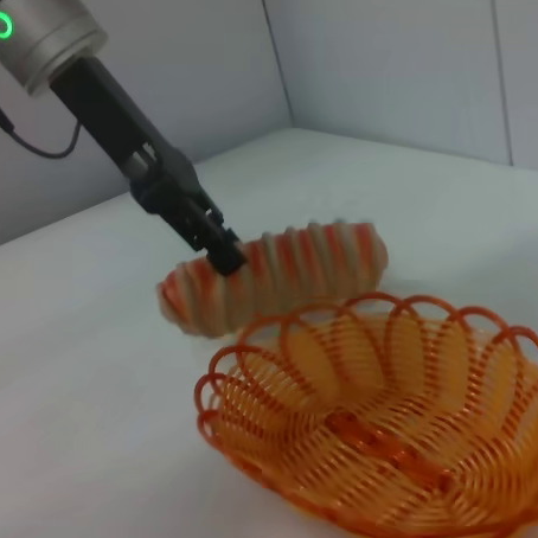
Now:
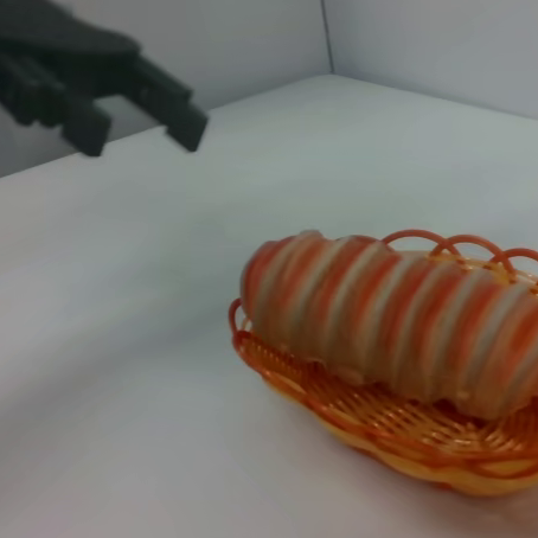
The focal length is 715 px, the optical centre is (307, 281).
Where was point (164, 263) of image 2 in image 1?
[136, 336]
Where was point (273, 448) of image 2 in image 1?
[249, 528]
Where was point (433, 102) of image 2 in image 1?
[392, 149]
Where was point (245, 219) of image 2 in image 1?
hidden
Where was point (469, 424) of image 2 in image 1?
[436, 490]
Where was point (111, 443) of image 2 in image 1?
[89, 535]
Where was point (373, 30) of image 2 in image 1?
[329, 83]
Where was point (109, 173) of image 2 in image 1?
[79, 243]
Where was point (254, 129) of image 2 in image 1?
[220, 188]
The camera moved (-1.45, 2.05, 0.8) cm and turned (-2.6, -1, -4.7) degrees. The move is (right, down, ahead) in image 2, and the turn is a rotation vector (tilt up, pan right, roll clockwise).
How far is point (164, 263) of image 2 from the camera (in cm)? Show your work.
Match in image 1: (136, 336)
Lens distortion: small
Corrected for the turn = (136, 336) rotated by (2.6, 1, 4.7) degrees = (147, 290)
Shift in y = 290 - 263 = 27 px
Pixels from centre = 290 - 281 = 9 px
Depth = (focal length * move down - pixels from centre * move ahead) / shift = (715 * 2.05 - 9 * 0.8) / 27 = (1465.75 - 7.2) / 27 = 1458.55 / 27 = 54.0 cm
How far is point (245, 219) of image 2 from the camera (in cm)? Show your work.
Match in image 1: hidden, so can't triangulate
Estimated depth ≈ 59.5 cm
